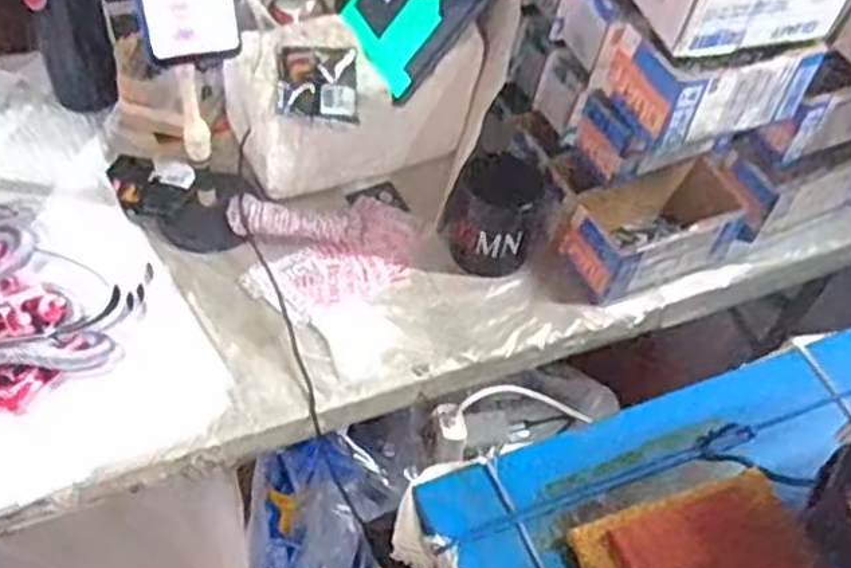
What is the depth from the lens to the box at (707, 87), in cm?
78.5
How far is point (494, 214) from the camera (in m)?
0.857
